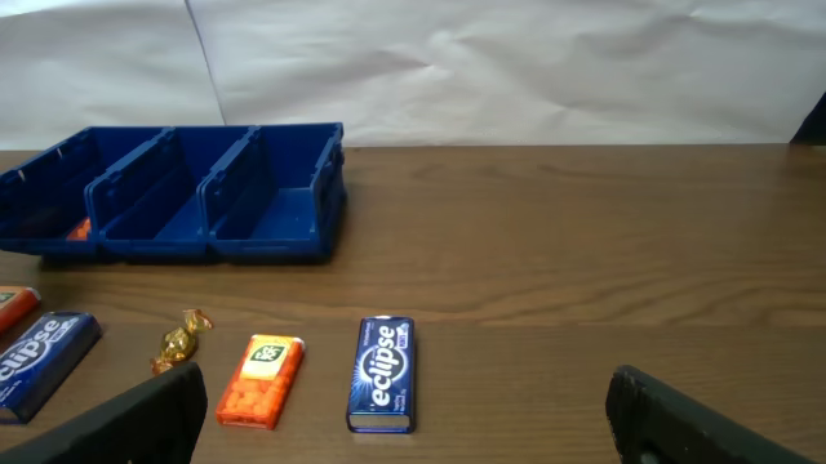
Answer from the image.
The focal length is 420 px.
> In the photo, is the gold candy right or left of the blue pack at [380, 406]? Format: JSON
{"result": "left"}
> To line up with the orange pack at [253, 398], should the gripper head left or head right? Format: JSON
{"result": "left"}
> If the gripper were moved 10 cm forward, would its fingertips pass beyond the gold candy? Format: JSON
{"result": false}
